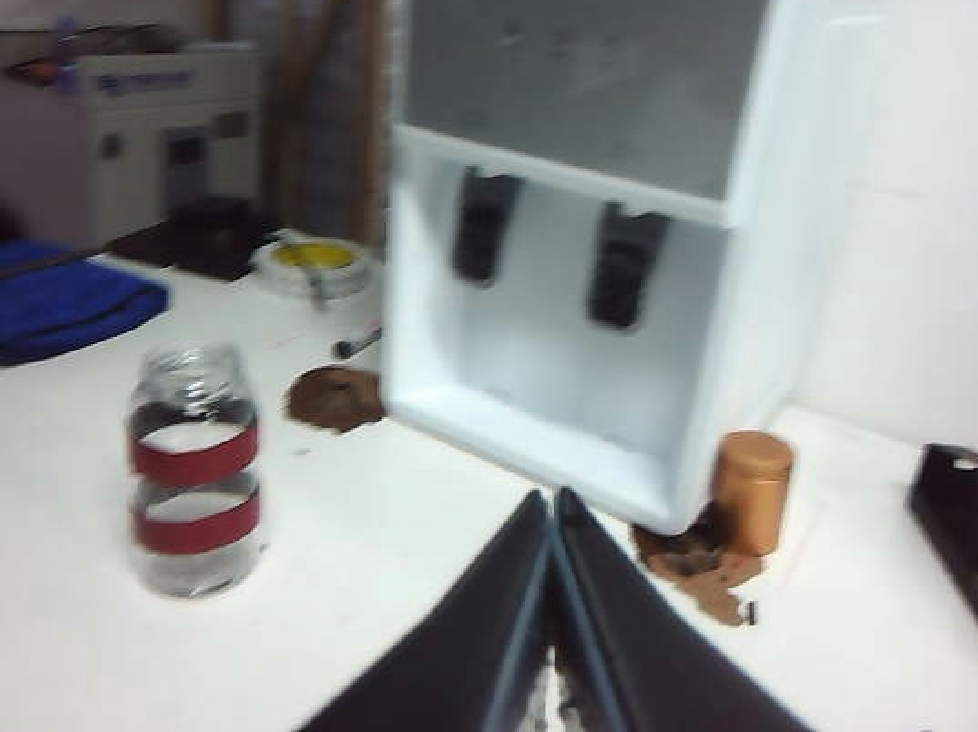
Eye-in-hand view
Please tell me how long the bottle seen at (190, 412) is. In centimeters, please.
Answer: approximately 13.2 cm
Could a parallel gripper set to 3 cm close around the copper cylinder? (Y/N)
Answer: N
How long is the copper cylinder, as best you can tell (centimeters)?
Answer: approximately 7.8 cm
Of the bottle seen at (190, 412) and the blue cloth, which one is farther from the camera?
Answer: the blue cloth
